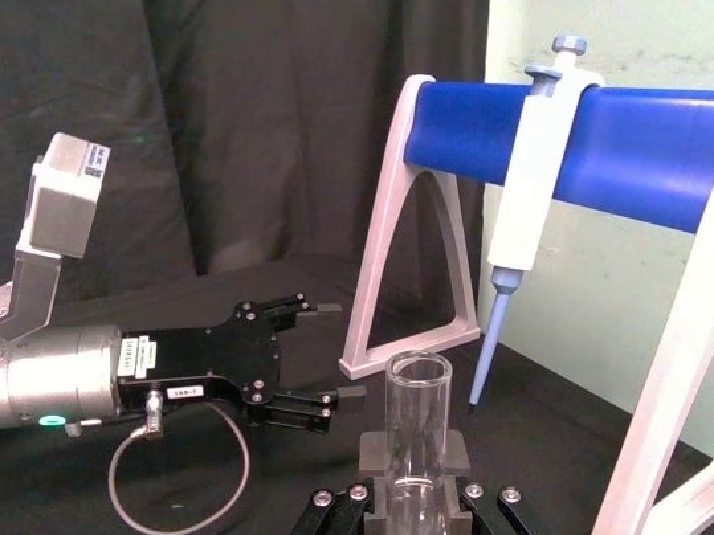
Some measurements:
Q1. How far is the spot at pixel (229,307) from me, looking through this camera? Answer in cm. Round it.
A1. About 67 cm from the camera.

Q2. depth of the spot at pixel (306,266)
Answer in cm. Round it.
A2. Its depth is about 79 cm.

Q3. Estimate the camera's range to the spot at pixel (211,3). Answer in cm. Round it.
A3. 66 cm from the camera.

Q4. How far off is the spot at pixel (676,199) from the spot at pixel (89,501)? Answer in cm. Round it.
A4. Just about 42 cm.

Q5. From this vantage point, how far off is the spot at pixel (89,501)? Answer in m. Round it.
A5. About 0.37 m.

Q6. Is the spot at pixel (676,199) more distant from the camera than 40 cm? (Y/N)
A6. N

